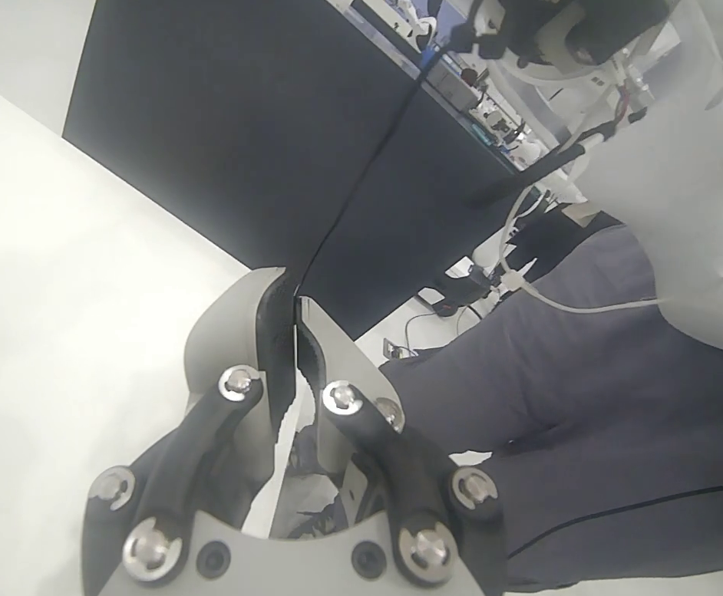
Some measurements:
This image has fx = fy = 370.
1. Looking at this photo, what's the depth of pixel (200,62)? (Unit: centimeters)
53.9 cm
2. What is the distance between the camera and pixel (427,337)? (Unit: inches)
89.5 in
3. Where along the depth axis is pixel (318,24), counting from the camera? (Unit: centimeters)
51.2 cm
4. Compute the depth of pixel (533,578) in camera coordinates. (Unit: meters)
0.524 m
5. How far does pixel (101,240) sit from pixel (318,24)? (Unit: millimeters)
429 mm
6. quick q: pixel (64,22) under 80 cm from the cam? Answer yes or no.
No
